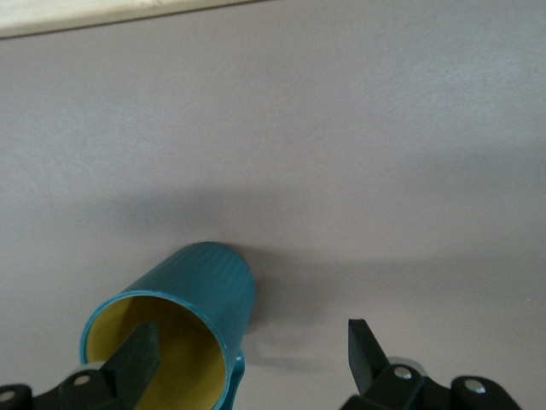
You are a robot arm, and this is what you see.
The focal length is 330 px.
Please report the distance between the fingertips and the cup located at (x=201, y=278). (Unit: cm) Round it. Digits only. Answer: 4
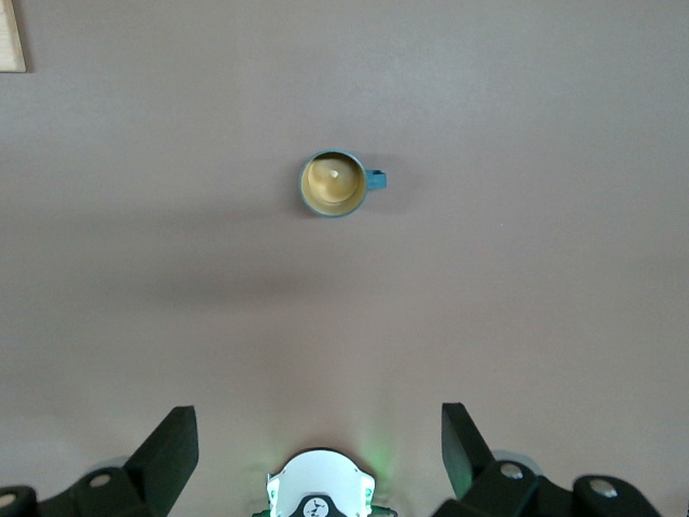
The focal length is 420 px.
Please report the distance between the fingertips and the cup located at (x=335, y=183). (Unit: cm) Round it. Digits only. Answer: 45
